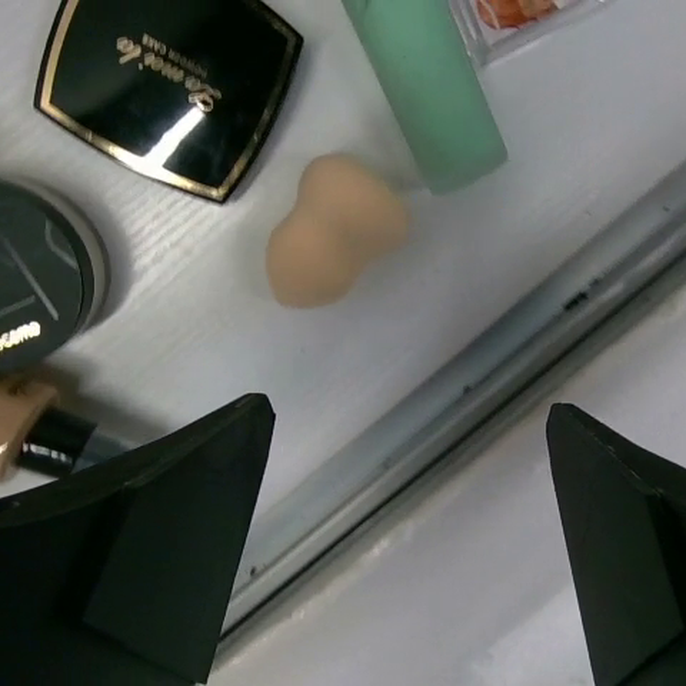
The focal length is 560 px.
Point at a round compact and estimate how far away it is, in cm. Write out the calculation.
Pixel: (39, 272)
Opposite edges: (40, 189), (40, 360)
Size in pixels = 360 - 189 = 171 px
Actual size ≈ 5.4 cm
Depth = focal length × actual size / size in pixels = 560 × 5.4 / 171 = 17.7 cm
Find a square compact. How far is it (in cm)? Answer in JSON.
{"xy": [173, 86], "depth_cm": 17.4}
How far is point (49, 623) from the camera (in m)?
0.07
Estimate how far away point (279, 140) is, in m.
0.20
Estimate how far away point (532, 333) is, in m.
0.25
